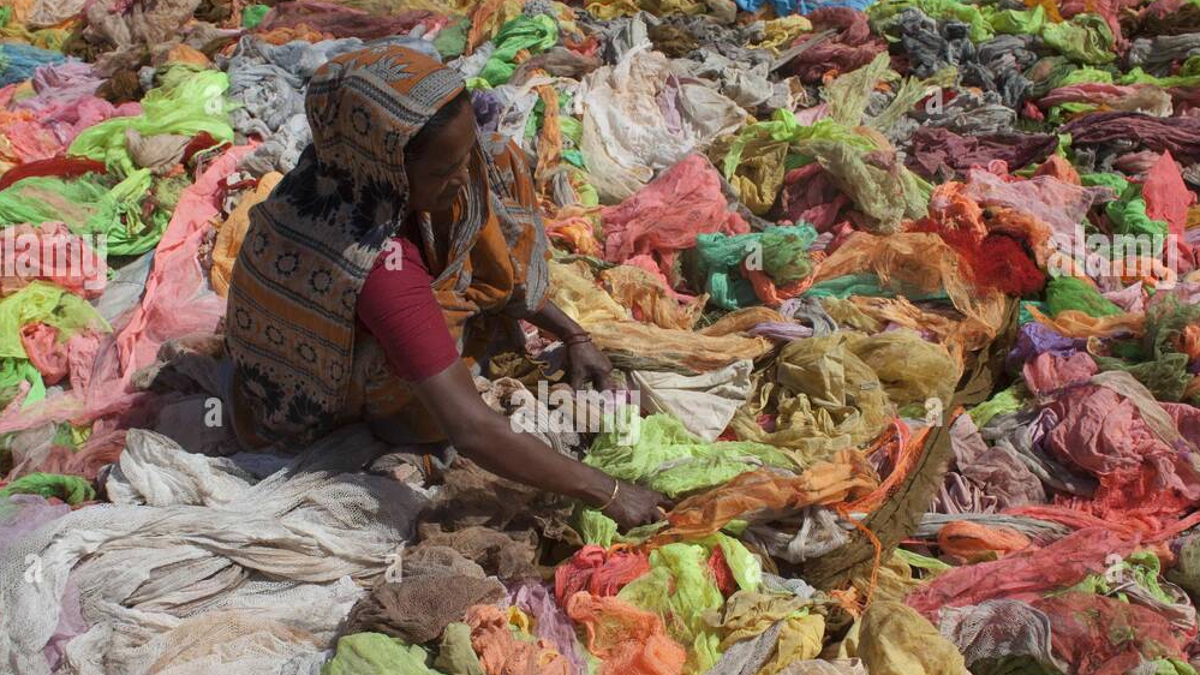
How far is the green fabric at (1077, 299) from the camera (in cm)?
388.9
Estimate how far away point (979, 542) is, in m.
3.13
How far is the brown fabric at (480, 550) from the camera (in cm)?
298.8
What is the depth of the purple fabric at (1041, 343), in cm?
372.1
